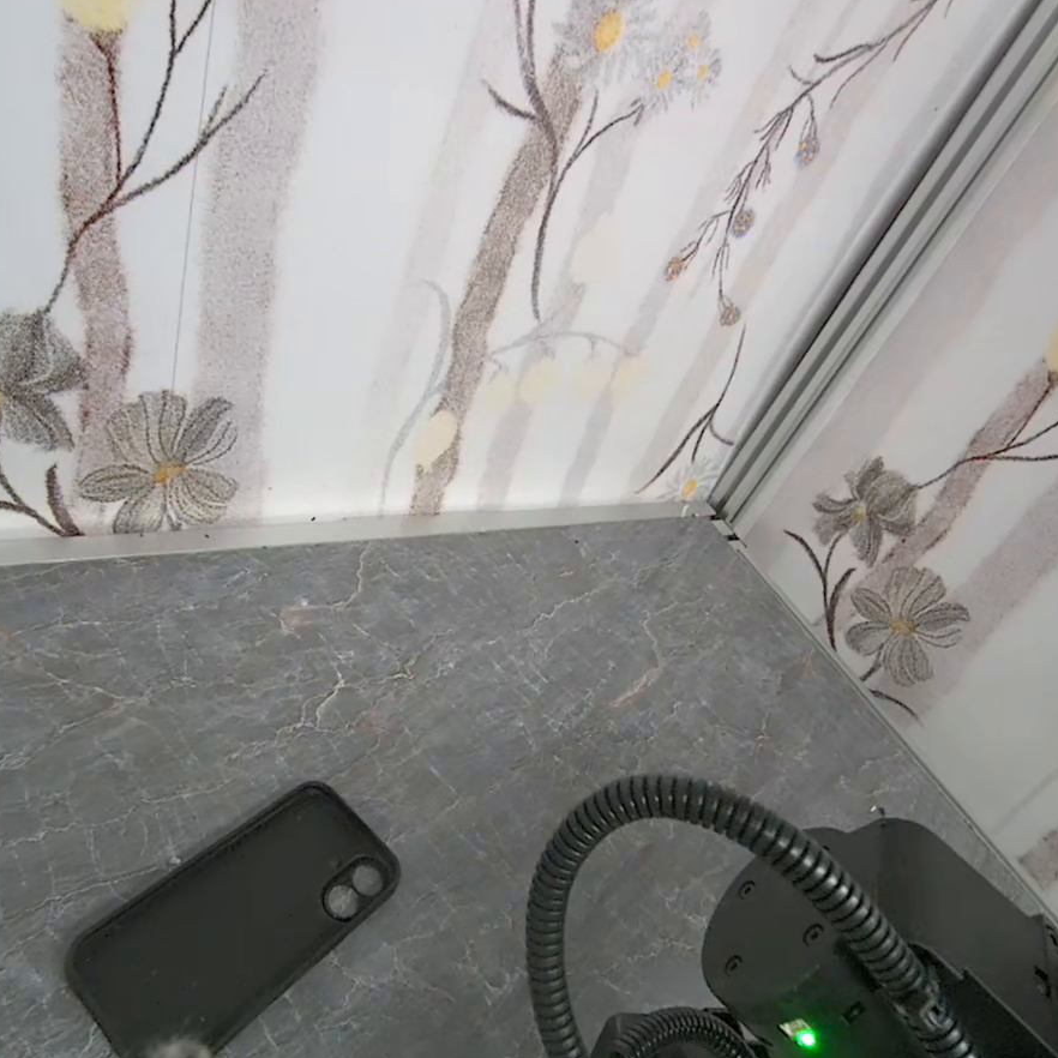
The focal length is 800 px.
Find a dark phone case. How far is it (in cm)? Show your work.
Position in the image: (192, 957)
Edges: (100, 1026), (377, 836)
Apparent size = sqrt((377 - 100)**2 + (1026 - 836)**2) = 336 px
Real size ~ 15.3 cm
Depth = focal length * real size / apparent size = 800 * 15.3 / 336 = 36.4 cm
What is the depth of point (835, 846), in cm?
22.7
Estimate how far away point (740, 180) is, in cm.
61.0
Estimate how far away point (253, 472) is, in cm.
56.8
